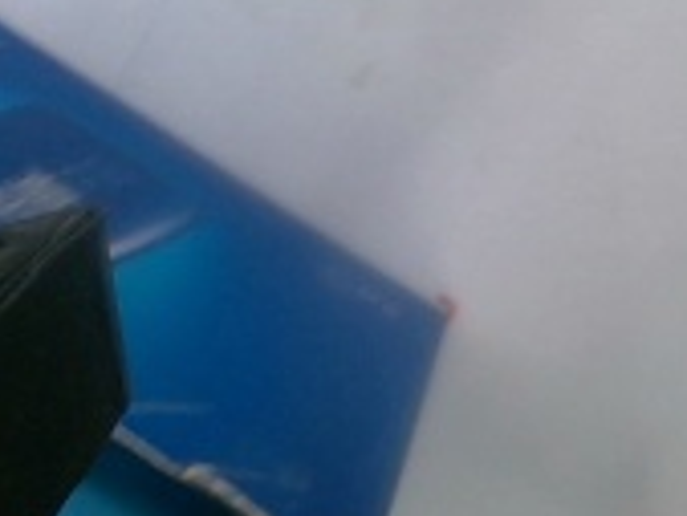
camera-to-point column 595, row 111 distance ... 12 inches
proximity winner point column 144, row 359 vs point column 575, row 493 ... Point column 144, row 359
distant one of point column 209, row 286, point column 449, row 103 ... Point column 449, row 103
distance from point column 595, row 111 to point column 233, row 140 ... 5 inches
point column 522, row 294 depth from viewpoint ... 13 inches
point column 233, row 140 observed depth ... 13 inches
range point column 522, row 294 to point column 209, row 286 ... 5 inches
